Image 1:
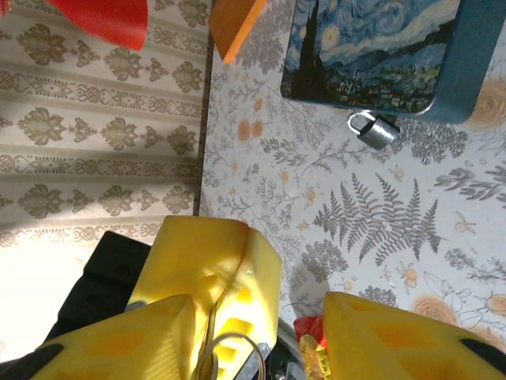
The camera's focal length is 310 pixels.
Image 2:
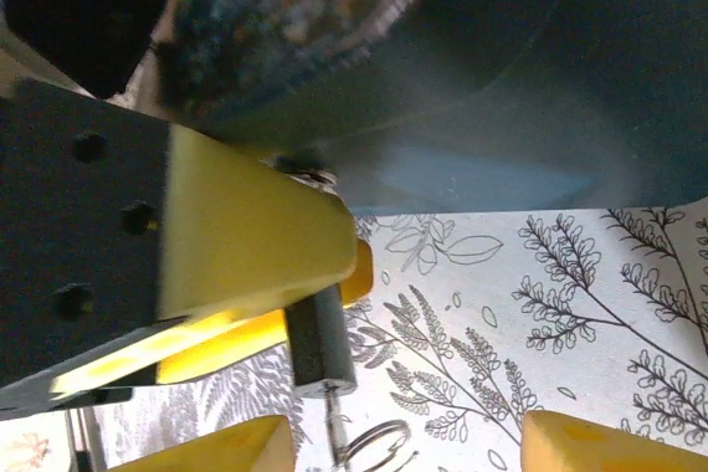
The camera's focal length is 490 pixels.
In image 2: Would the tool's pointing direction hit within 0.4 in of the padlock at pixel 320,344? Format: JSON {"result": false}
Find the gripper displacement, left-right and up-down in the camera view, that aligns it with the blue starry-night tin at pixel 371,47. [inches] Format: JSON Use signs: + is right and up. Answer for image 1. {"right_in": 3.8, "up_in": 2.8}
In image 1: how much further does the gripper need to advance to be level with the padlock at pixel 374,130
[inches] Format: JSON {"result_in": 9.1}
